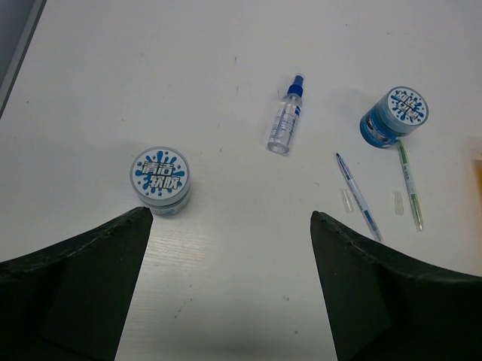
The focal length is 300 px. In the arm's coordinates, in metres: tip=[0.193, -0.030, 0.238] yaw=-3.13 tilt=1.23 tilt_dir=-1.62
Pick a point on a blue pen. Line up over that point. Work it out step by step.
Blue pen: at (352, 184)
Spot straight below the gripper: (204, 259)
Gap right in the image ~ 0.204 m
Gap up in the image ~ 0.109 m
Image right, in the arm's axes = (cos(yaw), sin(yaw)) = (cos(-3.13), sin(-3.13)) = (-1.000, -0.012)
Image up, in the arm's axes = (-sin(yaw), cos(yaw)) = (0.012, -1.000)
Move = gap right * image right + gap up * image up = 0.204 * (-1.000, -0.012) + 0.109 * (0.012, -1.000) = (-0.203, -0.111) m
New position = tip + move = (0.193, -0.030) + (-0.203, -0.111) = (-0.010, -0.141) m
Distance to move = sqrt((-0.203)**2 + (-0.111)**2) = 0.231 m
Lined up before the move (within 0.02 m)? 0.231 >= 0.02, so no
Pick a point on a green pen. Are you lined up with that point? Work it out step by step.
Green pen: at (405, 167)
Spot straight below the gripper: (204, 259)
Gap right in the image ~ 0.295 m
Gap up in the image ~ 0.142 m
Image right, in the arm's axes = (cos(yaw), sin(yaw)) = (cos(-3.13), sin(-3.13)) = (-1.000, -0.012)
Image up, in the arm's axes = (-sin(yaw), cos(yaw)) = (0.012, -1.000)
Move = gap right * image right + gap up * image up = 0.295 * (-1.000, -0.012) + 0.142 * (0.012, -1.000) = (-0.293, -0.146) m
New position = tip + move = (0.193, -0.030) + (-0.293, -0.146) = (-0.100, -0.176) m
Distance to move = sqrt((-0.293)**2 + (-0.146)**2) = 0.327 m
Lined up (within 0.02 m)? 0.327 >= 0.02, so no
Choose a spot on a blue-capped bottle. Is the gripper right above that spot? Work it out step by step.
Blue-capped bottle: at (282, 134)
Spot straight below the gripper: (204, 259)
Gap right in the image ~ 0.094 m
Gap up in the image ~ 0.164 m
Image right, in the arm's axes = (cos(yaw), sin(yaw)) = (cos(-3.13), sin(-3.13)) = (-1.000, -0.012)
Image up, in the arm's axes = (-sin(yaw), cos(yaw)) = (0.012, -1.000)
Move = gap right * image right + gap up * image up = 0.094 * (-1.000, -0.012) + 0.164 * (0.012, -1.000) = (-0.092, -0.165) m
New position = tip + move = (0.193, -0.030) + (-0.092, -0.165) = (0.101, -0.195) m
Distance to move = sqrt((-0.092)**2 + (-0.165)**2) = 0.189 m
Lined up (within 0.02 m)? 0.189 >= 0.02, so no
